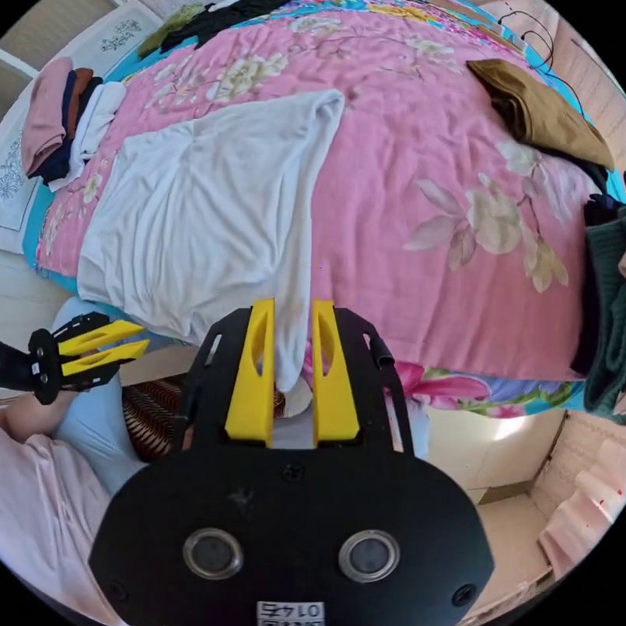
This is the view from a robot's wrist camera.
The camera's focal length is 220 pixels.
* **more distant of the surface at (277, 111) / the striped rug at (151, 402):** striped rug at (151, 402)
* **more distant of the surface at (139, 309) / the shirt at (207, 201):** surface at (139, 309)
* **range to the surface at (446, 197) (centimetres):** 19.1
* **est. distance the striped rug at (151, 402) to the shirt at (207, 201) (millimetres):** 493
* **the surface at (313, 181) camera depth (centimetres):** 20.2
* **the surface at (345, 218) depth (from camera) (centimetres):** 20.0
